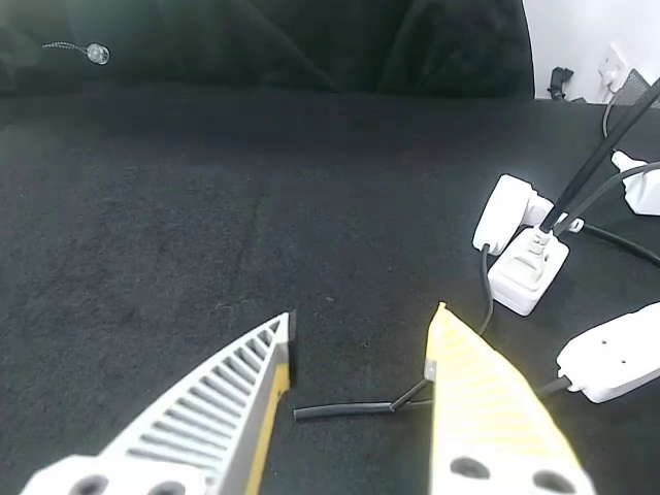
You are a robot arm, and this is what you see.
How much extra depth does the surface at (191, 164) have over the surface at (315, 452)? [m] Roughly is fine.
about 0.14 metres
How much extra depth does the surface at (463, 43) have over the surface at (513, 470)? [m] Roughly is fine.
about 0.35 metres
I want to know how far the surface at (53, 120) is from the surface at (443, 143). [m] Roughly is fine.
about 0.32 metres
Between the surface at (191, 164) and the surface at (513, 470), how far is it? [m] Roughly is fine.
about 0.32 metres
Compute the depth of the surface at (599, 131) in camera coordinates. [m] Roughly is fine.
about 0.39 metres
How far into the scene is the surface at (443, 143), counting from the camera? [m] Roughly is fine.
about 0.38 metres
